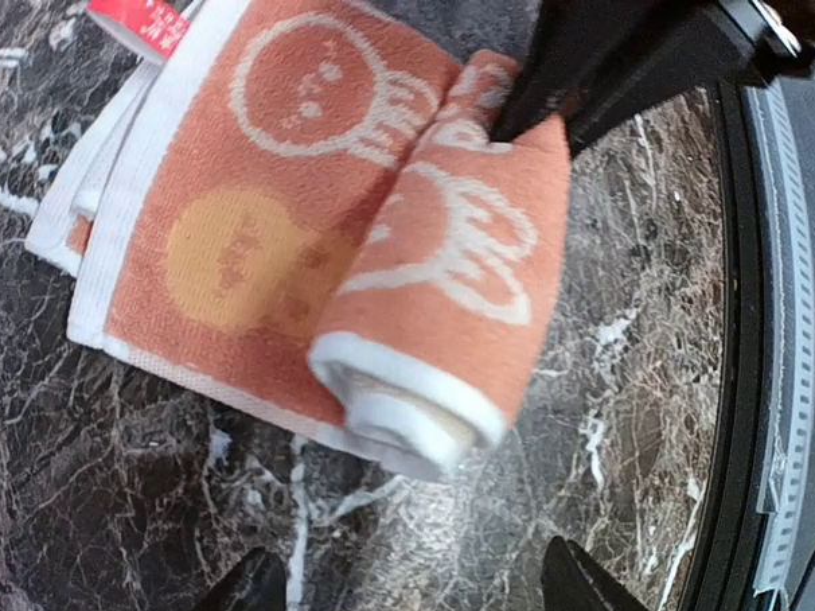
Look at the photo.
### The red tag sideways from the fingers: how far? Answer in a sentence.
The TCP must translate sideways to align with the red tag, by 7.8cm to the left.

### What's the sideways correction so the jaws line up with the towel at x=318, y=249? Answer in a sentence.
I need to move sideways to line up with the towel at x=318, y=249, and the move is 2.7cm to the left.

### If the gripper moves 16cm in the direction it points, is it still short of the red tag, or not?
No

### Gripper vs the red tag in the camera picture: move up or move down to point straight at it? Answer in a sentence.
To be aimed dead at the red tag, I should move in my camera view up.

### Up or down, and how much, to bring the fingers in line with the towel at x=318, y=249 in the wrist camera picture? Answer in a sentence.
Looking through the wrist camera, the vertical separation between the gripper's forward line and the towel at x=318, y=249 is 5.4cm up.

